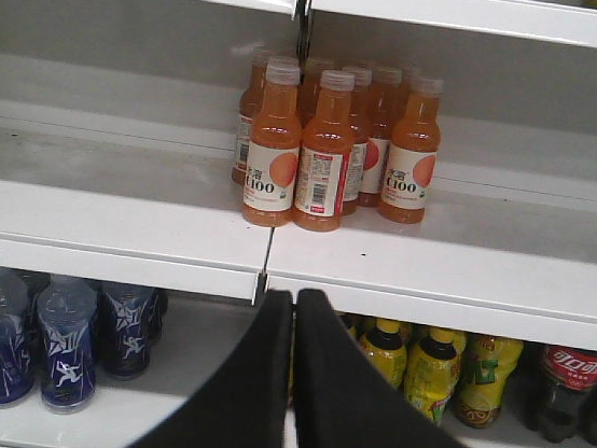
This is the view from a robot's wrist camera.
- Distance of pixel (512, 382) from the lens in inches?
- About 35.1 inches
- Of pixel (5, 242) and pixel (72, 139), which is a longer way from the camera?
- Pixel (72, 139)
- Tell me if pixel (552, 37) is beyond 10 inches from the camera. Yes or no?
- Yes
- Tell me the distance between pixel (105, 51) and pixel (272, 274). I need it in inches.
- About 19.0 inches
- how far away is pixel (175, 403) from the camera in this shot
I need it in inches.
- About 30.9 inches
